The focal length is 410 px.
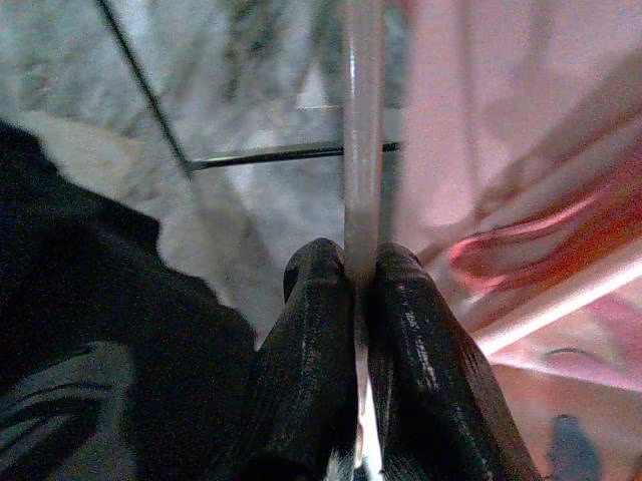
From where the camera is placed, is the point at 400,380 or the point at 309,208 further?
the point at 309,208

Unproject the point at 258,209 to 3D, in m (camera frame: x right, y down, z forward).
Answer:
(-0.129, -0.055, 0.817)

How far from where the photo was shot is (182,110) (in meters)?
0.886

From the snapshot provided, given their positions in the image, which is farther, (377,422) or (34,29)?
(34,29)

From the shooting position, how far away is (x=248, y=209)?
0.822m

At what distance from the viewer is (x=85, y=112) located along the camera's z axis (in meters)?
0.894

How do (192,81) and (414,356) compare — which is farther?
(192,81)

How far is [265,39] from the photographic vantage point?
895 millimetres

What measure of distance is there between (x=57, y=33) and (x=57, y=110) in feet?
0.607

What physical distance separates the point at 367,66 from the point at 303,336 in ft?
0.150

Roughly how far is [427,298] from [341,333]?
0.053 ft

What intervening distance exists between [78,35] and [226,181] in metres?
0.513

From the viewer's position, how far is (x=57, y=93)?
0.915 metres

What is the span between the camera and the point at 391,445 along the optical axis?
61mm

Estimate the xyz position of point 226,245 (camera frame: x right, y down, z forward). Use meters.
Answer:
(-0.194, 0.016, 0.818)

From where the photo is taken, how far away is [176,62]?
0.909m

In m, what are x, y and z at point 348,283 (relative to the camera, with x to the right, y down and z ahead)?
(0.005, 0.009, 0.081)

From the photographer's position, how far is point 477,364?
61 mm

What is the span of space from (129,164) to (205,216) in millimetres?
210

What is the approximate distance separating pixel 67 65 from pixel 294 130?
553mm

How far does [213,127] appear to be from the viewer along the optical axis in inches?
34.08
